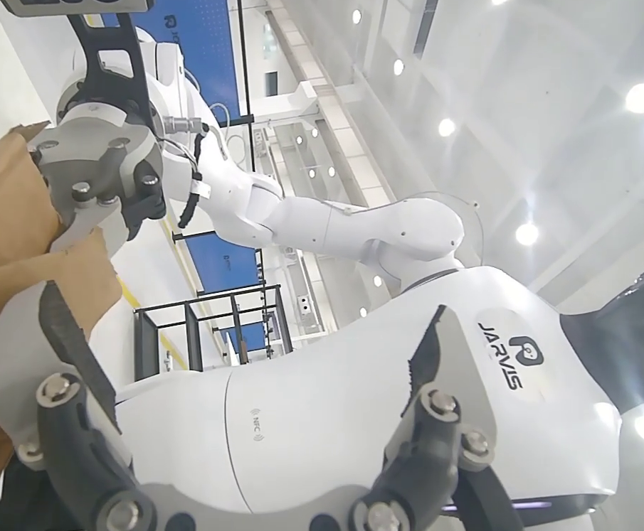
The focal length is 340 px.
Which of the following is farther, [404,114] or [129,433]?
[404,114]

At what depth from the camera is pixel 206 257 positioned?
444.2 centimetres

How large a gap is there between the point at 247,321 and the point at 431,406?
3.85 meters

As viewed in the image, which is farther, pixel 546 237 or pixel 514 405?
pixel 546 237

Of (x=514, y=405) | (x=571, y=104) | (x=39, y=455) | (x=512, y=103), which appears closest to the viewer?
(x=39, y=455)

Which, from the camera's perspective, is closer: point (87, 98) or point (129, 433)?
point (87, 98)

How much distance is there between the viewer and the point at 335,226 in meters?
0.55

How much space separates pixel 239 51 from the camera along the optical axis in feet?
9.81

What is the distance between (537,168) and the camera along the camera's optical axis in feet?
14.30

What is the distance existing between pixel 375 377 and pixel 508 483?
15.7cm

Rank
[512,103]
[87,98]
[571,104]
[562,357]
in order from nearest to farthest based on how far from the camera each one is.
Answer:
1. [87,98]
2. [562,357]
3. [571,104]
4. [512,103]

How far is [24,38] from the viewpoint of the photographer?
1.47 metres

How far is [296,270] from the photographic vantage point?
5803 mm

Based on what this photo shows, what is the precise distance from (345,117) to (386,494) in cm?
700.2

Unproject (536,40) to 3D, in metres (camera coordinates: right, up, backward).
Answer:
(2.246, 2.363, -4.000)

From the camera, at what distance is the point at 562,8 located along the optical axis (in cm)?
370.3

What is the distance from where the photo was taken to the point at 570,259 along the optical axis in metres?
4.24

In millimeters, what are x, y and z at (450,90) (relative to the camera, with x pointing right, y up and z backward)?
(1697, 2327, -5001)

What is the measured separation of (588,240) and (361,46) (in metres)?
4.65

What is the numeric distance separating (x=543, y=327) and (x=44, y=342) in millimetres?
454

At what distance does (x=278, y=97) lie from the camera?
663.9cm

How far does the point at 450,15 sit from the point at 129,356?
17.848 ft

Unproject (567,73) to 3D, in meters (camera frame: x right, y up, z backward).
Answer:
(2.460, 1.929, -3.850)
